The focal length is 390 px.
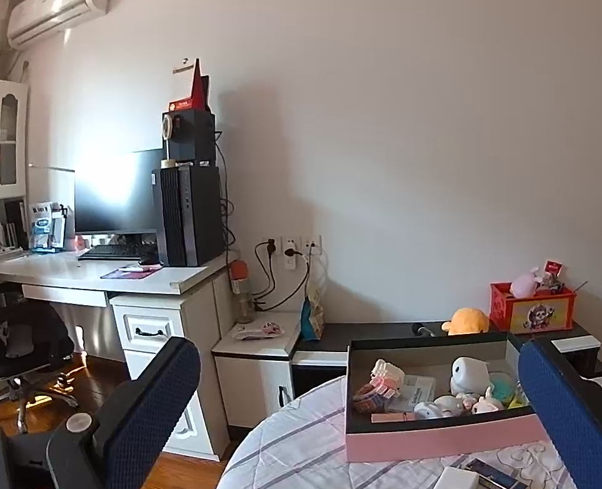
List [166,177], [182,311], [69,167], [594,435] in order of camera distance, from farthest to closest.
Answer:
[69,167] > [166,177] > [182,311] > [594,435]

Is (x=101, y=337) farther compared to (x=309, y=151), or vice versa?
(x=101, y=337)

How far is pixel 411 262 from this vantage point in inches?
61.09

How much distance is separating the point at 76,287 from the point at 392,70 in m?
1.511

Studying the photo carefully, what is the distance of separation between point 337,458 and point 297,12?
1.673 meters

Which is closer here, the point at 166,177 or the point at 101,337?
the point at 166,177

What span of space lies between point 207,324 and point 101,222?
75.9 centimetres

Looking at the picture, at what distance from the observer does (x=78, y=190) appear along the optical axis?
64.63 inches

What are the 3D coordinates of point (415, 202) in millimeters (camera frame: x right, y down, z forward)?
(463, -169, 1512)

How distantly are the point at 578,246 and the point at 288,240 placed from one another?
130.5cm

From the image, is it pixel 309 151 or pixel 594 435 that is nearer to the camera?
pixel 594 435

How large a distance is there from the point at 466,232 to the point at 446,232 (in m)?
0.087

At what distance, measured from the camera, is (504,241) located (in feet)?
4.799

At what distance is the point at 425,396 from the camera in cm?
46.4

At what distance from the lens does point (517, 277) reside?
1.473 meters

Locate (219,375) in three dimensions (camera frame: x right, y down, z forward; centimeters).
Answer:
(-31.6, 49.1, 137.9)

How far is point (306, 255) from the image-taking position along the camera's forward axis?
64.02 inches

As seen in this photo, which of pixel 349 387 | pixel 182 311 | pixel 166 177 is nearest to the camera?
pixel 349 387

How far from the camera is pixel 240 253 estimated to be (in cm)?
168.1

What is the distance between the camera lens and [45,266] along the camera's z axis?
58.41 inches

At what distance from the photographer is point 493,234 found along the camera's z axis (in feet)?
4.818

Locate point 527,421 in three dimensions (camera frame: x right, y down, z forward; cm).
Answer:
(26.0, 21.5, 36.3)

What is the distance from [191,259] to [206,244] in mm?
103
